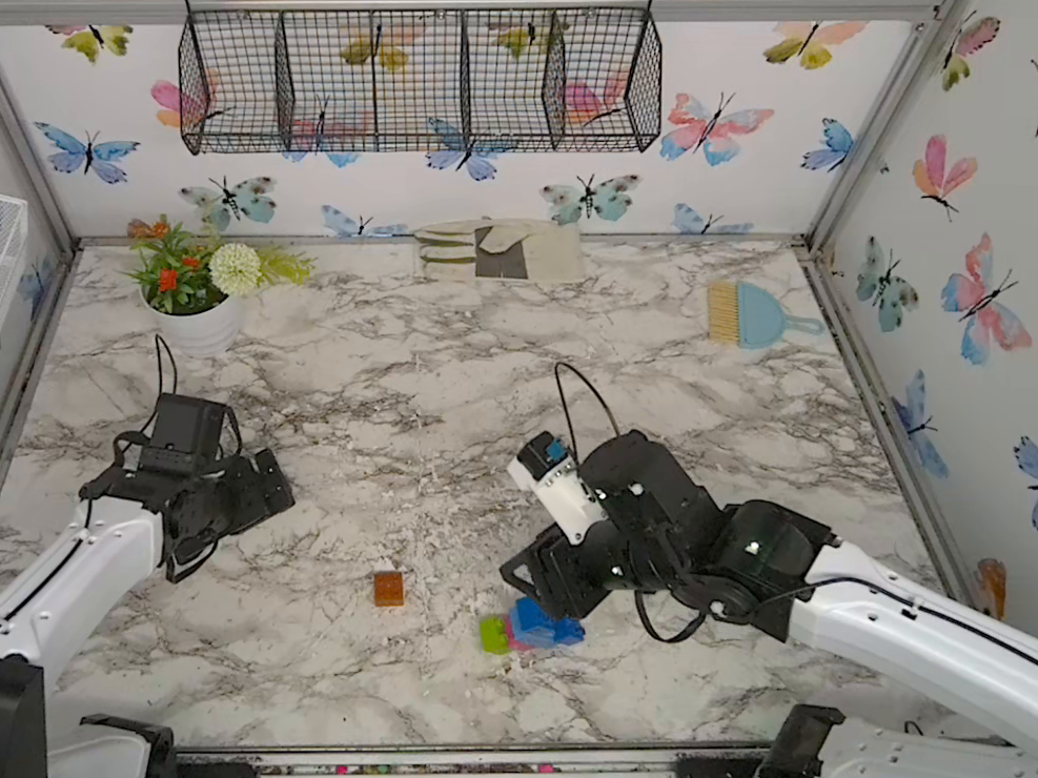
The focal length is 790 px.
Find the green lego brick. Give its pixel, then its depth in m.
(493, 636), 0.835 m
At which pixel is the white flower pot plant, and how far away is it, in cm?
(191, 284), 98.7 cm
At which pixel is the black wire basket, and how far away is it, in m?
(319, 63), 0.992 m
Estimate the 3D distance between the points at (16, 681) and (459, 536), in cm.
57.6
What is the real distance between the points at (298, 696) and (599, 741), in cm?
31.0
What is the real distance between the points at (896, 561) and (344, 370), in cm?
70.1
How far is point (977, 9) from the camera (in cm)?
93.6
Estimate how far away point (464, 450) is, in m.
1.004
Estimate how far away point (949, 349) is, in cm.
97.3
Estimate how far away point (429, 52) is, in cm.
97.6
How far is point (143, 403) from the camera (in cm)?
104.9
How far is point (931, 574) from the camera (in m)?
0.910
